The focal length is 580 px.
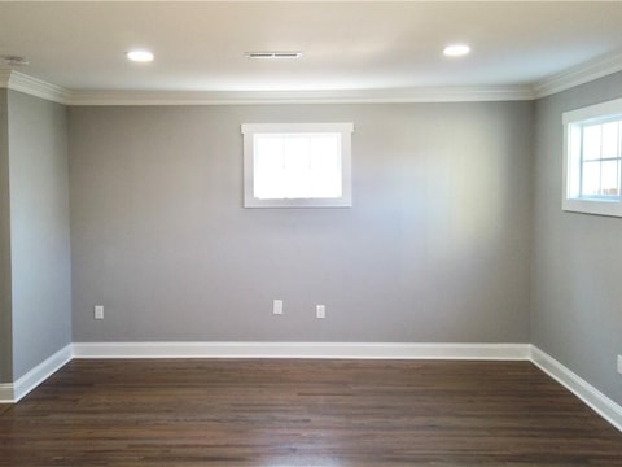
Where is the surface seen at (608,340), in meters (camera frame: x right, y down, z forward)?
(1.97, 0.71, 3.95)

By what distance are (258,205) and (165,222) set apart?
855mm

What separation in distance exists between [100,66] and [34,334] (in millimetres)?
2132

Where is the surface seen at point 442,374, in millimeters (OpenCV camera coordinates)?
(1083, 1160, 4862)

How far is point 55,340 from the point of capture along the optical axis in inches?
193

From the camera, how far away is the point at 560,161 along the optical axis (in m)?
4.64

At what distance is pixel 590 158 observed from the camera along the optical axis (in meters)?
4.32

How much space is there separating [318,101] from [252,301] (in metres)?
1.88

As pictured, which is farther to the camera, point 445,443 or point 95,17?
point 445,443

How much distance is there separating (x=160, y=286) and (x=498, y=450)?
3142mm

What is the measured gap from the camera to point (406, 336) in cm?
530

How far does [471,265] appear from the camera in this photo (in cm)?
523

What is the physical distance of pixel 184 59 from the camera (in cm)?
369

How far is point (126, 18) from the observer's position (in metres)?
2.78

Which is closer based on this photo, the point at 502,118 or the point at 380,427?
the point at 380,427

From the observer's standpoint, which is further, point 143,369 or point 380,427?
point 143,369

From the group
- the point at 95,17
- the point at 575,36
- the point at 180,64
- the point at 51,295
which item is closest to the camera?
the point at 95,17

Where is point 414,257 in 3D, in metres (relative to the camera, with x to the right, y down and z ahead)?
(0.92, 0.21, 5.24)

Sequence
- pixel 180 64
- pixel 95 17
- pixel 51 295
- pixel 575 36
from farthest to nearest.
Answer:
pixel 51 295 > pixel 180 64 > pixel 575 36 > pixel 95 17

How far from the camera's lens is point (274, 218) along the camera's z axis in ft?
17.2

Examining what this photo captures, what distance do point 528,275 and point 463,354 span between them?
90 cm

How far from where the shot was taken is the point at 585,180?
440 centimetres

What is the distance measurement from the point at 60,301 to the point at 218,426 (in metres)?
2.10
